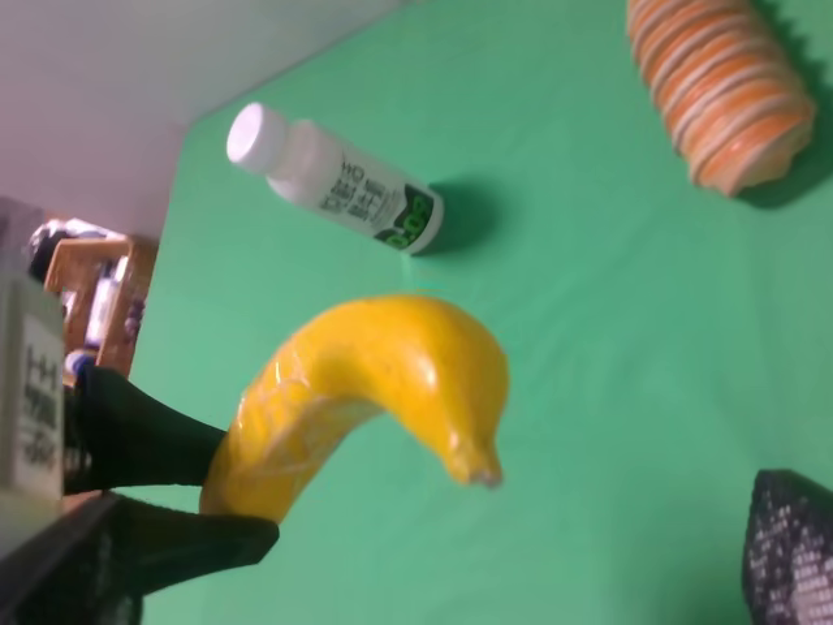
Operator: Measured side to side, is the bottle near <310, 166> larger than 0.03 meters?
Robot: yep
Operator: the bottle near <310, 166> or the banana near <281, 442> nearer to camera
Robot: the banana
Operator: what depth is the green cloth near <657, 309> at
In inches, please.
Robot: 16.0 inches
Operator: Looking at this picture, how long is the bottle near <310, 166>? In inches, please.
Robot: 5.9 inches
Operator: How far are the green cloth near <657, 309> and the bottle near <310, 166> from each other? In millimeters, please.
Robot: 217 millimeters
